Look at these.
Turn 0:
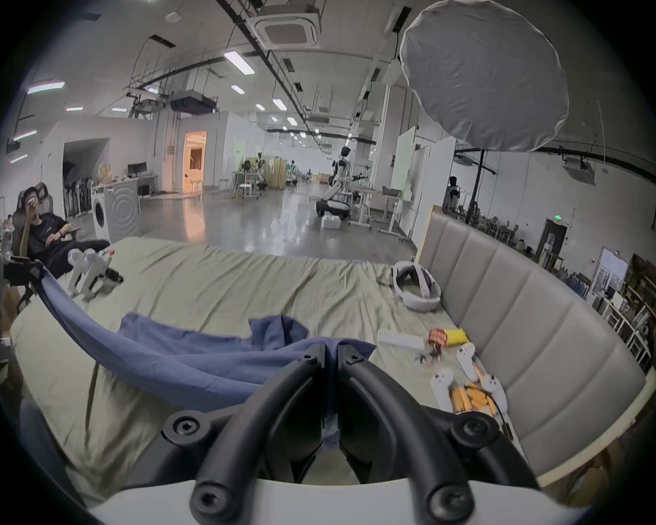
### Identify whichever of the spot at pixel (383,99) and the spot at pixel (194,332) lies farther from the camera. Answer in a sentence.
As for the spot at pixel (383,99) and the spot at pixel (194,332), the farther away is the spot at pixel (383,99).

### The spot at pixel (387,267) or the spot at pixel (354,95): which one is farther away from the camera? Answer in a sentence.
Looking at the spot at pixel (387,267) and the spot at pixel (354,95), the one further back is the spot at pixel (354,95).

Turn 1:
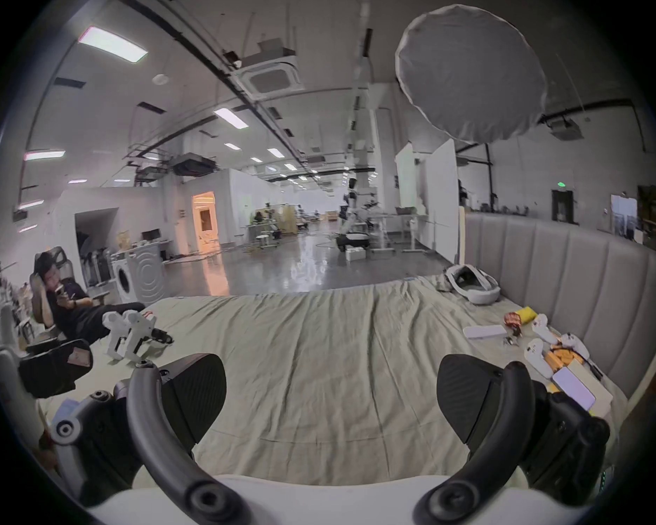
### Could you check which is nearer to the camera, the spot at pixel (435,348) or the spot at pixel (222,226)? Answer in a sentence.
In the depth comparison of the spot at pixel (435,348) and the spot at pixel (222,226), the closer one is the spot at pixel (435,348).

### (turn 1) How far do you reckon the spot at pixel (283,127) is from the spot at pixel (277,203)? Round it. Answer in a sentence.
A string stretched from the spot at pixel (283,127) to the spot at pixel (277,203) would measure 284 centimetres.

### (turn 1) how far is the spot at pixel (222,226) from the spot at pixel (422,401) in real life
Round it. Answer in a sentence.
Measured point to point, the spot at pixel (422,401) and the spot at pixel (222,226) are 747 centimetres apart.

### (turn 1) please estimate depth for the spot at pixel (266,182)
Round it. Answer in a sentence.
The distance from the camera to the spot at pixel (266,182) is 702 centimetres.

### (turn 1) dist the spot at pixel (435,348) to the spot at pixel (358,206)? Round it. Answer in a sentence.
The vector from the spot at pixel (435,348) to the spot at pixel (358,206) has a length of 388 centimetres.

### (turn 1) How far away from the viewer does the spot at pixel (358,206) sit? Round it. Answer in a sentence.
The spot at pixel (358,206) appears at a camera distance of 407 centimetres.

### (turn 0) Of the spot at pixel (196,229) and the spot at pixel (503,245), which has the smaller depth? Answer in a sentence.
Of the spot at pixel (503,245) and the spot at pixel (196,229), the one nearer the lens is the spot at pixel (503,245).

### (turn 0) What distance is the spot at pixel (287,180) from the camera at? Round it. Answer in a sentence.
The spot at pixel (287,180) appears at a camera distance of 639 centimetres.

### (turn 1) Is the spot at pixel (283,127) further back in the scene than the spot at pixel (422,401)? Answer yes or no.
yes

